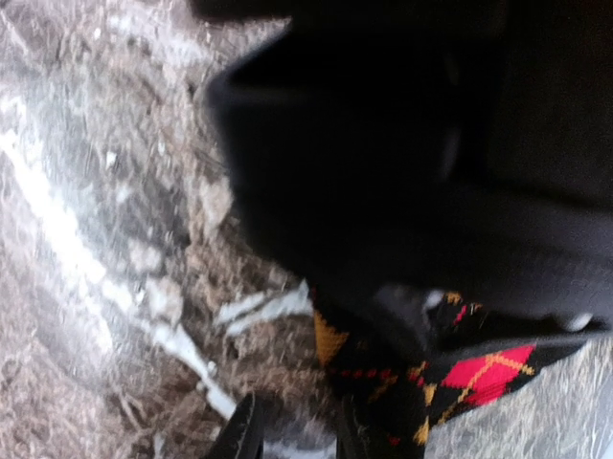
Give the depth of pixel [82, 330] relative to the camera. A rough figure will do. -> 78 millimetres
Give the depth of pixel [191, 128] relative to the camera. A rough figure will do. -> 86 millimetres
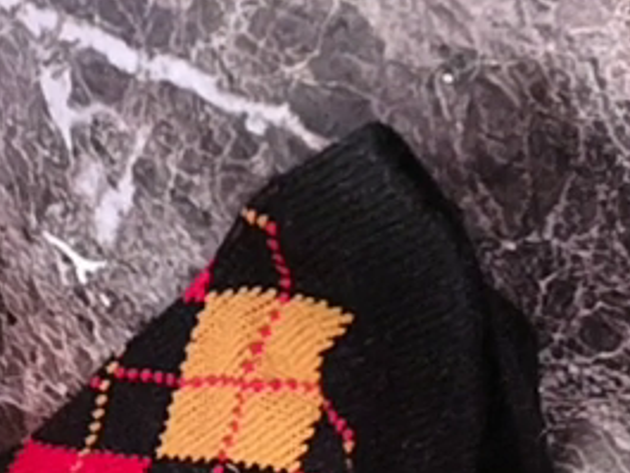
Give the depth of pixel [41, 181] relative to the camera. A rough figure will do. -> 182 millimetres
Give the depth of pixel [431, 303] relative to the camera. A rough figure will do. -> 138 millimetres
